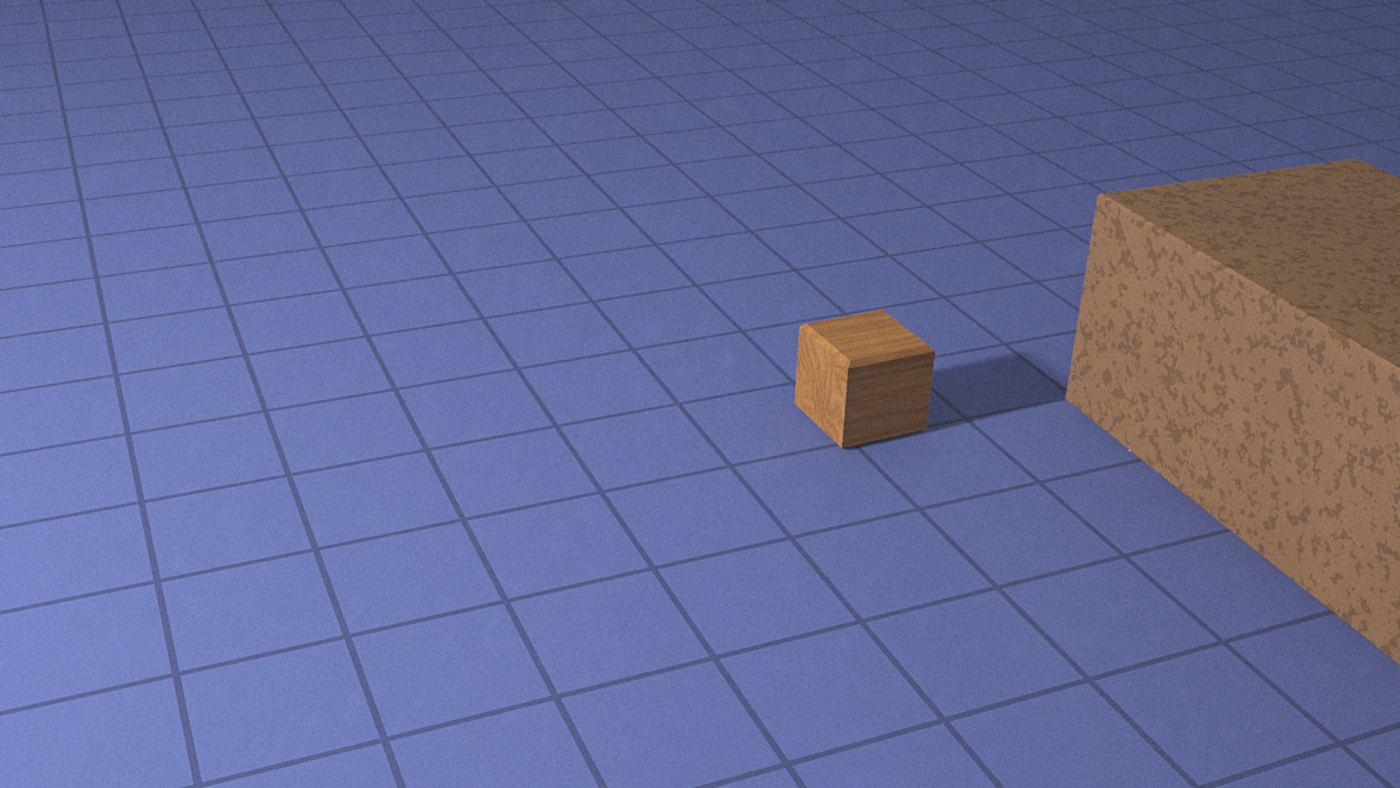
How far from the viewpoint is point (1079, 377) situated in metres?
0.447

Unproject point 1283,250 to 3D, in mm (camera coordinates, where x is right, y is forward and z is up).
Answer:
(148, 392, 36)

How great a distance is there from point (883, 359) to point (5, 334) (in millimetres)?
271

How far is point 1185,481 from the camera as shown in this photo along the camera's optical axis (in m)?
0.409

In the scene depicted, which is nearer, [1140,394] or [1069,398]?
[1140,394]

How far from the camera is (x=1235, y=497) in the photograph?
1.285 ft

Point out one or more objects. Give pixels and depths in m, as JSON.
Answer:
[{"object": "cube", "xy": [863, 378], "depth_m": 0.418}]

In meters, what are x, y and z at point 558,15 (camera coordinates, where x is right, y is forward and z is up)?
(-0.075, 0.821, 0.201)

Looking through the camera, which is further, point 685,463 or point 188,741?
point 685,463

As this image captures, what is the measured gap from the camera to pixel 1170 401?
0.410 metres

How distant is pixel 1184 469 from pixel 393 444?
21.3 cm

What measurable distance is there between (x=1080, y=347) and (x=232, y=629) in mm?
244

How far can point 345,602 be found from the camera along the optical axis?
360mm

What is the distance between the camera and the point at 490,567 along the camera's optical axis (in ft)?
1.228

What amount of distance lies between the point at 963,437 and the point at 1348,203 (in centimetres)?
12.2

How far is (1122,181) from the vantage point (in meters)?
0.620

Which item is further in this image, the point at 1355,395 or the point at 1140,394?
the point at 1140,394

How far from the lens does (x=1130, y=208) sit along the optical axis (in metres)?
0.415
